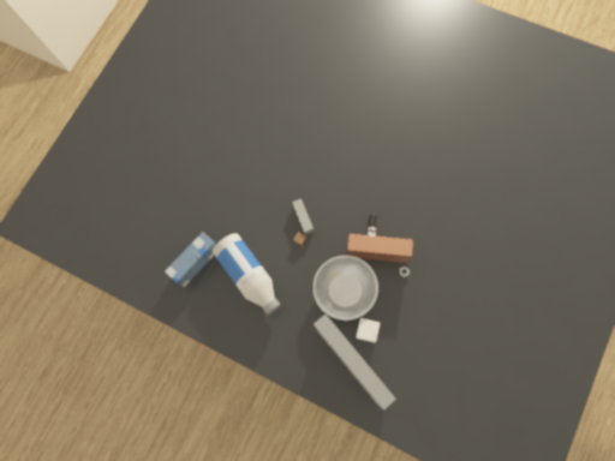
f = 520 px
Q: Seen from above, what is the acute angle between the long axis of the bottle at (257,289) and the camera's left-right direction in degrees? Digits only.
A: 53
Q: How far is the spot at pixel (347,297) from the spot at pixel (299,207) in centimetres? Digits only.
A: 19.2
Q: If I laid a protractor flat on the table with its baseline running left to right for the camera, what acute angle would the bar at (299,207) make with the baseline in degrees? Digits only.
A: 69
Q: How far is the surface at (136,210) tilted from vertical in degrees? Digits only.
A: 90
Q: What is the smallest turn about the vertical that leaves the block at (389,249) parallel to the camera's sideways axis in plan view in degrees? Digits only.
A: 7
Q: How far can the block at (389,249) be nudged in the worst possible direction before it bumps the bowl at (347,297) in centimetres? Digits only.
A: 0.7
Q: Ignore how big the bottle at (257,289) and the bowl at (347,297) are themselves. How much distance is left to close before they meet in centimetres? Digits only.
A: 6.4
